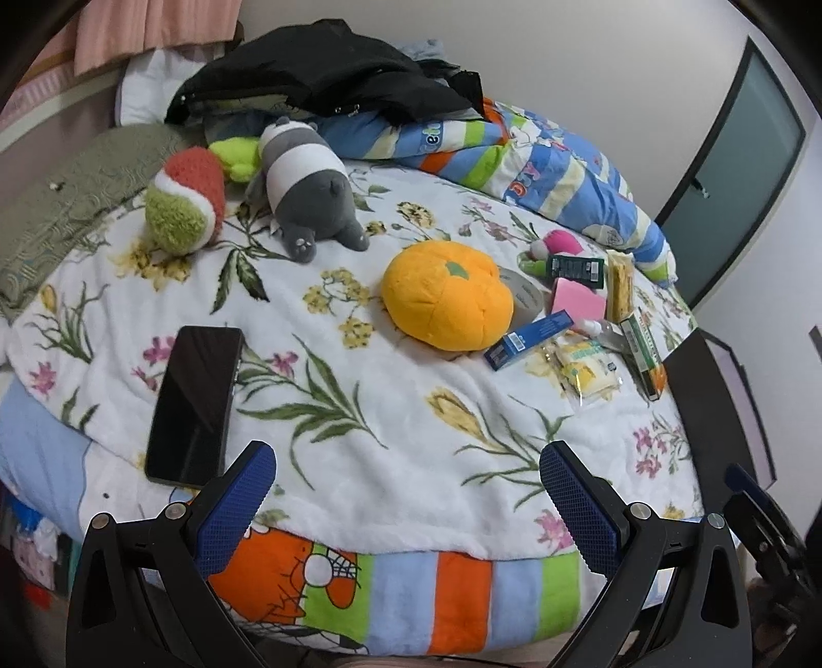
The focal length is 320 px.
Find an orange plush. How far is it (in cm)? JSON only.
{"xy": [447, 296], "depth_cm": 29.2}
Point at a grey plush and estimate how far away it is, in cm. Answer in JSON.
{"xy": [309, 190], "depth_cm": 35.1}
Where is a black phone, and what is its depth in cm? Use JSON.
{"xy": [195, 406], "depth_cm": 23.0}
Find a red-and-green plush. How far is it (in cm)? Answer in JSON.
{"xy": [185, 206], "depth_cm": 26.4}
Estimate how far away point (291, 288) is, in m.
0.34
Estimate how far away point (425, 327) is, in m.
0.30
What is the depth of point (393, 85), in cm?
45.4
